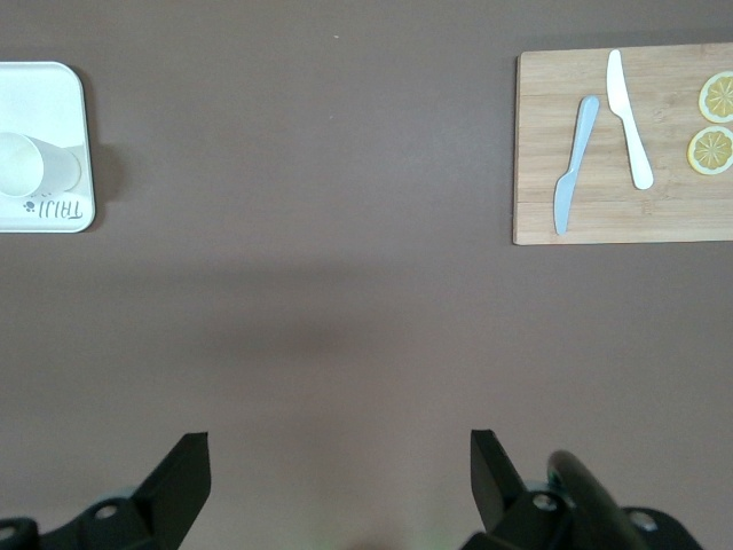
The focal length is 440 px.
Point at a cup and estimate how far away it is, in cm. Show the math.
Pixel: (34, 166)
Edges: (40, 140), (40, 193)
Apparent size = 193 - 140 = 53 px
True size ≈ 6.8 cm
Distance = focal length · true size / apparent size = 440 · 6.8 / 53 = 56.5 cm
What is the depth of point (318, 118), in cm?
57.7
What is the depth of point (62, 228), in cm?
61.3
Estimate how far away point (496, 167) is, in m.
0.578
